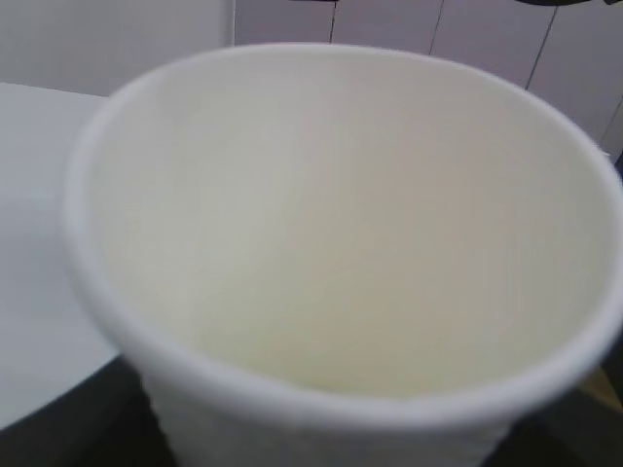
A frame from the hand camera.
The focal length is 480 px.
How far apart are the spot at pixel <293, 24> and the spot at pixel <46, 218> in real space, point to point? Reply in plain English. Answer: Around 137.5 cm, point to point.
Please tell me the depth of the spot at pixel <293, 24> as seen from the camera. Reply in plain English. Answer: Its depth is about 156.2 cm.
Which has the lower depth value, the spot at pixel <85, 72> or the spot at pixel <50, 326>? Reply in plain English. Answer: The nearer one is the spot at pixel <50, 326>.
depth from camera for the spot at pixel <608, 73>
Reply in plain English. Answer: The spot at pixel <608, 73> sits about 151.9 cm away.
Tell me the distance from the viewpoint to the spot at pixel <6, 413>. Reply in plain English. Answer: Around 22.3 cm.
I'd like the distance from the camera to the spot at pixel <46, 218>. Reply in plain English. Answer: 34.6 cm, roughly.
